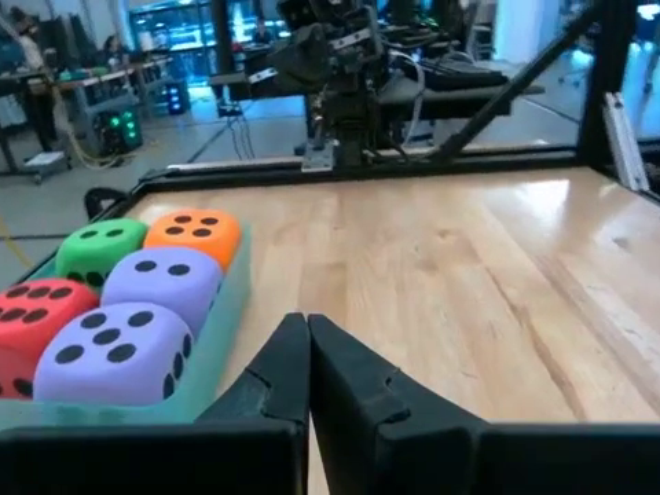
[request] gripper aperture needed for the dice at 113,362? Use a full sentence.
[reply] A grasp on the dice at 113,362 requires a jaw opening of about 8.8 cm.
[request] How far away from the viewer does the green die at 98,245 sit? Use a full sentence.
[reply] Along the camera's viewing axis, the green die at 98,245 is 39.6 cm out.
